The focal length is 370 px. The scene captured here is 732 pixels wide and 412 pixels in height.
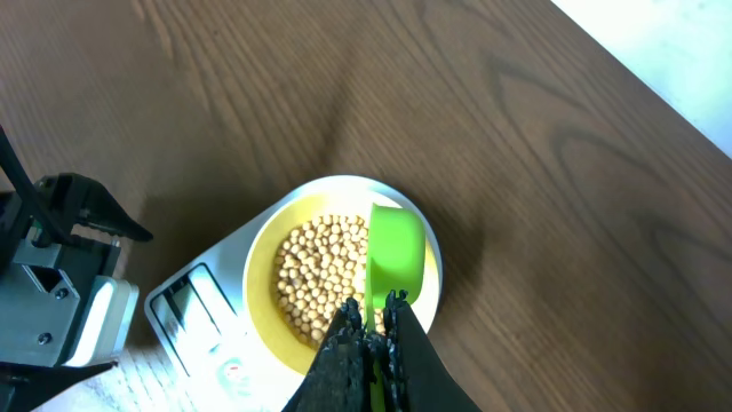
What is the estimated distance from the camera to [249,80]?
36.3 centimetres

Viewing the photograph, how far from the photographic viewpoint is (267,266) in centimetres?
24.7

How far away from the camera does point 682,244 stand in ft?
1.03

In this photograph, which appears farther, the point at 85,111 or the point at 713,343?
the point at 85,111

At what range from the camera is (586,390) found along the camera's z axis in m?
0.28

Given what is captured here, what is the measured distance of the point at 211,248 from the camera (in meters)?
0.29

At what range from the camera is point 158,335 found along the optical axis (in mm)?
287

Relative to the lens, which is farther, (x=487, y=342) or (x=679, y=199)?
(x=679, y=199)

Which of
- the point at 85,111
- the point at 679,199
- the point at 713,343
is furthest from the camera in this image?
the point at 85,111

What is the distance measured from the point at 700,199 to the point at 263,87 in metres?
0.41

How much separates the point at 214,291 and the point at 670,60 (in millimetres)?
434

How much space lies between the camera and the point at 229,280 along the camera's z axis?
0.941ft

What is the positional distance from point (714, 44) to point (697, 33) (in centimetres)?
1.5

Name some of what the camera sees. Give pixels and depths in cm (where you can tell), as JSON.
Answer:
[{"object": "green scoop", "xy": [398, 254]}, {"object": "bowl", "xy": [262, 247], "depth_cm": 23.7}]

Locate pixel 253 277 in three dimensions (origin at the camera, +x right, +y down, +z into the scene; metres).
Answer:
(-0.068, 0.046, 0.232)

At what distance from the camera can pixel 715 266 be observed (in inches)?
12.17

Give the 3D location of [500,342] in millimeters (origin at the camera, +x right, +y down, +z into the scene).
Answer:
(110, 111, 295)
